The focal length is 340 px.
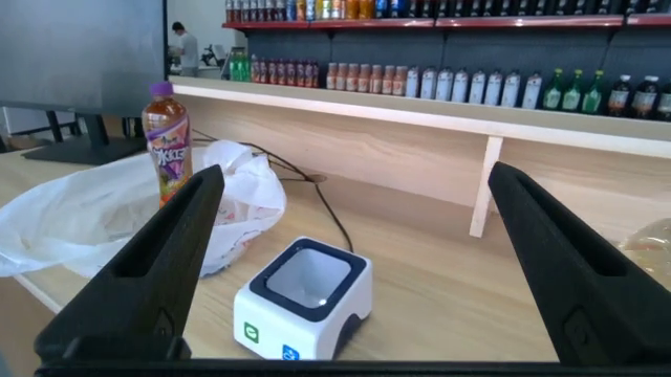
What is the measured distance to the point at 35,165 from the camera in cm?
80.3

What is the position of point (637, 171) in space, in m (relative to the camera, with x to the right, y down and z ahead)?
(0.405, -0.027, 0.462)

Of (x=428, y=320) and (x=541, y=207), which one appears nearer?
(x=541, y=207)

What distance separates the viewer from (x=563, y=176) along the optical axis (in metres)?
0.510

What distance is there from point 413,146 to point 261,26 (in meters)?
1.999

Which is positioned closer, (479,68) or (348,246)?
(348,246)

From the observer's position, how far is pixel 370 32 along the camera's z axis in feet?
7.193

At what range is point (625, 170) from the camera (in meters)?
0.468

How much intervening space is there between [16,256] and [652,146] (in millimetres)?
727

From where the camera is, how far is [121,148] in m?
0.878

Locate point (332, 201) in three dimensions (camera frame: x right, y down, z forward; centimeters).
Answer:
(-0.7, 2.0, 63.8)

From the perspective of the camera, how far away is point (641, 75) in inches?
64.34

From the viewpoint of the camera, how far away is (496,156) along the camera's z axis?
472 millimetres

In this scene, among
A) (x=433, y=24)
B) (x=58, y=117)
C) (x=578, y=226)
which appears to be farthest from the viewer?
(x=433, y=24)

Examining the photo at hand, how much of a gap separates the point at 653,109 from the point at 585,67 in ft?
1.249

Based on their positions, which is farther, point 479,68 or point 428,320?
point 479,68

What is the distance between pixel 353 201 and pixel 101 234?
0.408 metres

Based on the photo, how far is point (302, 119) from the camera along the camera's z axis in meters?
0.755

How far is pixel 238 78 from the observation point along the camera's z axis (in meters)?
2.486

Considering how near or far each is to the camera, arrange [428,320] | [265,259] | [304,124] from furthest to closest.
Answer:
[304,124]
[265,259]
[428,320]

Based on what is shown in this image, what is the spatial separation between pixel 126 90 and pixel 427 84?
5.351 ft

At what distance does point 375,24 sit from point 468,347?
6.420ft

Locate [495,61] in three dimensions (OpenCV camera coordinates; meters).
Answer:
(0.895, -0.734, 1.934)
